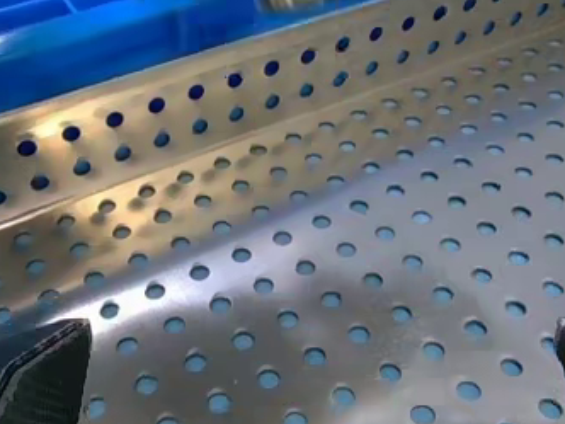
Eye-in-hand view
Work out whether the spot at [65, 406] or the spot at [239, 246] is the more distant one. Looking at the spot at [65, 406] and the spot at [239, 246], the one further back is the spot at [239, 246].
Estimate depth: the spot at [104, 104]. The spot at [104, 104] appears at a camera distance of 217 millimeters.
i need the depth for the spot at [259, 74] The range from the camera to the spot at [259, 74] is 244 millimeters.
